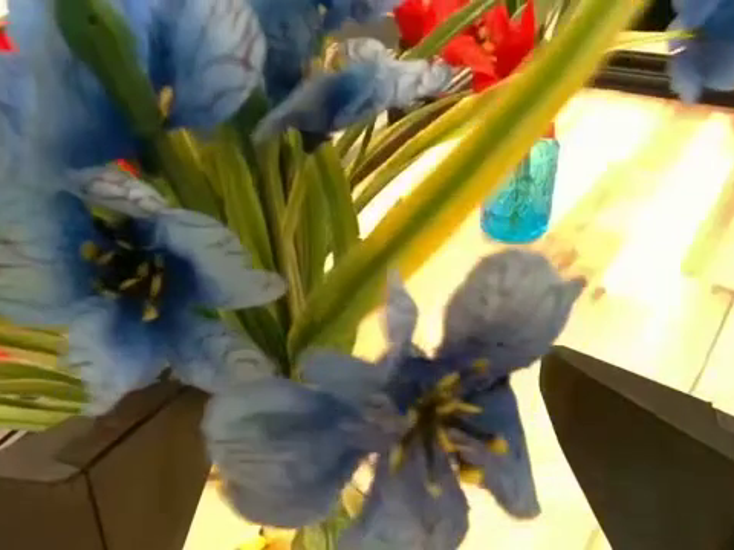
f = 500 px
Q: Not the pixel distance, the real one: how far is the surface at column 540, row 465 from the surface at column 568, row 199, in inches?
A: 10.9
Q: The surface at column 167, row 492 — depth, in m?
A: 0.077
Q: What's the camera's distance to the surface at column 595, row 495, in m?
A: 0.090
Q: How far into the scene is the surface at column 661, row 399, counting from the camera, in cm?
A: 8.0
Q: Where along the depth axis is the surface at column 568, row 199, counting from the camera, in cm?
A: 49.2
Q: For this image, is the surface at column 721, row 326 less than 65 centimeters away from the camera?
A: yes
